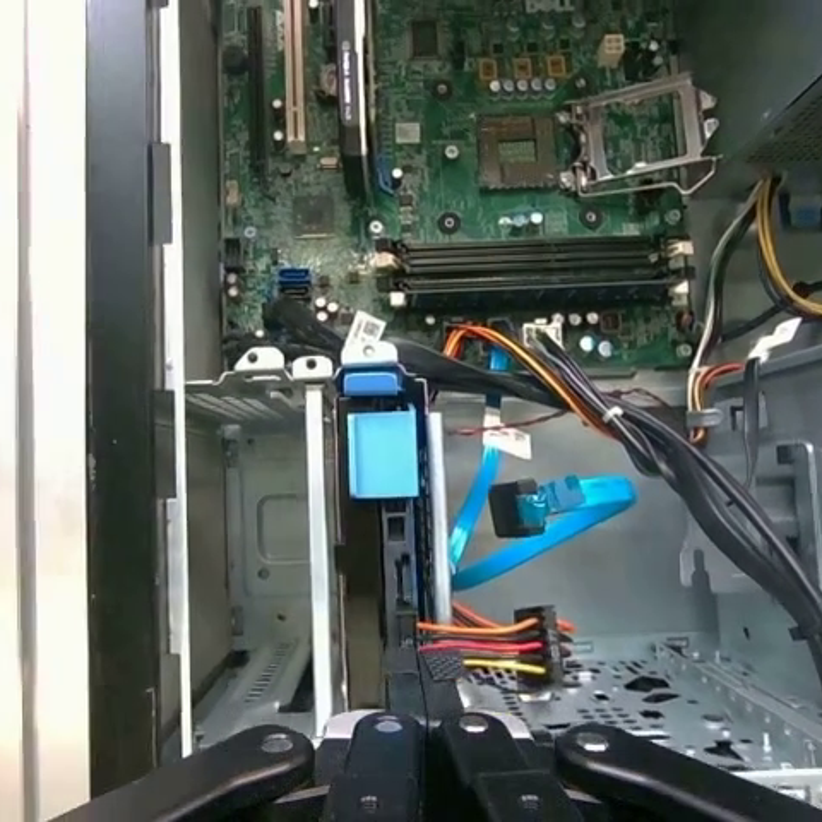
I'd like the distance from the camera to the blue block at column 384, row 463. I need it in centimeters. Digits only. 20.8
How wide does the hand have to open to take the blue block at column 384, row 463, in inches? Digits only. 0.8
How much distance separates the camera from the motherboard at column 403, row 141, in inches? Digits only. 14.3
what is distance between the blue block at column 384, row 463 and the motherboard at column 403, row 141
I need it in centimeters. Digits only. 22.4
